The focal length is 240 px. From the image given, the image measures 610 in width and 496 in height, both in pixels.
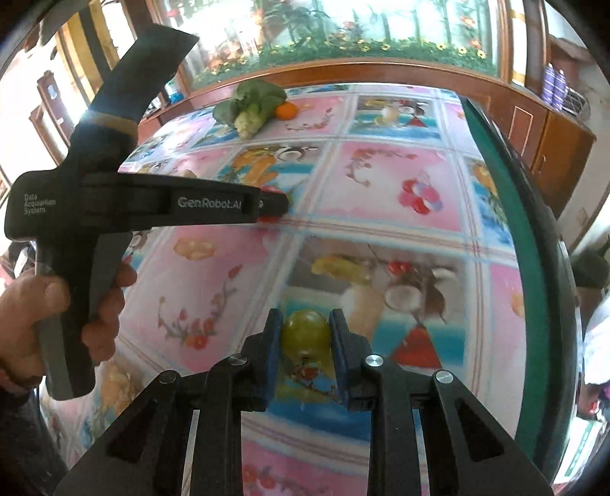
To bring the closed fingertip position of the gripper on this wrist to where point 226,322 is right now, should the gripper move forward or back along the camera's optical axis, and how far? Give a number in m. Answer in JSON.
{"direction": "forward", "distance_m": 0.019}

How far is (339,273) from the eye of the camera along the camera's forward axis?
0.153 m

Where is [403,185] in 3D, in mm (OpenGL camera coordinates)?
(90, 62, -191)

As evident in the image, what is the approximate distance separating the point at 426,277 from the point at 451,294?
0.068ft

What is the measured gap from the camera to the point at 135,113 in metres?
0.061

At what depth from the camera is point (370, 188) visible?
19.6 cm

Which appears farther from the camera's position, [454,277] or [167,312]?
[167,312]

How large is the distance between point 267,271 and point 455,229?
5.76 inches

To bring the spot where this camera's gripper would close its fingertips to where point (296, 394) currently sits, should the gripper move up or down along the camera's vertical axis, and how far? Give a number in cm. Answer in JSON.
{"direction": "down", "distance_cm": 4.1}

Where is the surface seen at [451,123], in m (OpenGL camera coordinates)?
(0.210, 0.185, -0.245)

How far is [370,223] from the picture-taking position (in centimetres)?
17.3

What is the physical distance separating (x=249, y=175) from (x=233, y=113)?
137 millimetres

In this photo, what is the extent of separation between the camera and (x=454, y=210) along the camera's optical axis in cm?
16.3

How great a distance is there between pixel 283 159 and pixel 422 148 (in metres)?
0.162

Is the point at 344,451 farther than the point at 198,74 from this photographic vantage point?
No

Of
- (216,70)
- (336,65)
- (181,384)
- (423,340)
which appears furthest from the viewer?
(216,70)

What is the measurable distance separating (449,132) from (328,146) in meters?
0.170

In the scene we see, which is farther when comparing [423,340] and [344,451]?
[423,340]

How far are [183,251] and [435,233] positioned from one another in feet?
0.702

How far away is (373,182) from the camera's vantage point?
0.199 metres

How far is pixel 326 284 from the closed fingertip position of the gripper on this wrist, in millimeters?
30

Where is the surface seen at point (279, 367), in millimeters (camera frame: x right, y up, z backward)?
(-14, -65, -124)

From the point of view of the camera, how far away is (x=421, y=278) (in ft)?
0.450

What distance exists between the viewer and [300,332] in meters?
0.105

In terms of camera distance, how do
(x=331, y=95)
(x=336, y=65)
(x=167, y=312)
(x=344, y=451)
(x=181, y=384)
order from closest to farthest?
(x=181, y=384), (x=344, y=451), (x=167, y=312), (x=331, y=95), (x=336, y=65)

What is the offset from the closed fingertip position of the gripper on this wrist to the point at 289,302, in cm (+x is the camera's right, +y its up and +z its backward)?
(-1.0, 0.6, -1.9)

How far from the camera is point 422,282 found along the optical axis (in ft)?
0.446
